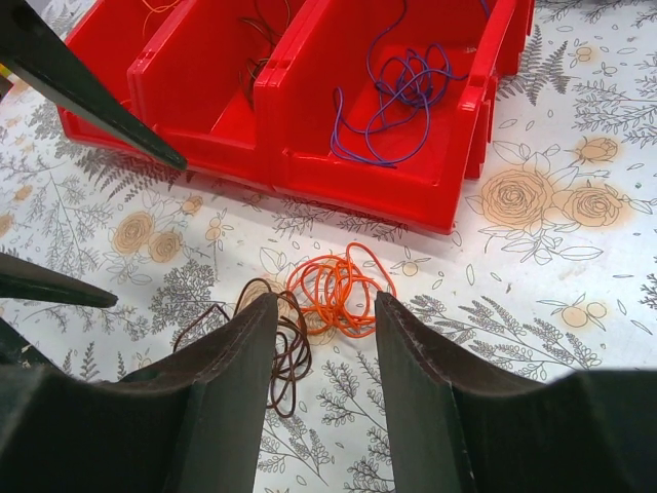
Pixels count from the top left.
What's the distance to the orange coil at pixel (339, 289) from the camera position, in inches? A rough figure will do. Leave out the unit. 10
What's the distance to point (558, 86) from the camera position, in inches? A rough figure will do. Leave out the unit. 10
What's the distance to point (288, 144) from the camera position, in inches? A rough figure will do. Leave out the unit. 10
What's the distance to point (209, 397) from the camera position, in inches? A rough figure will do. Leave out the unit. 3
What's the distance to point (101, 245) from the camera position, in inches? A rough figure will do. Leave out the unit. 13
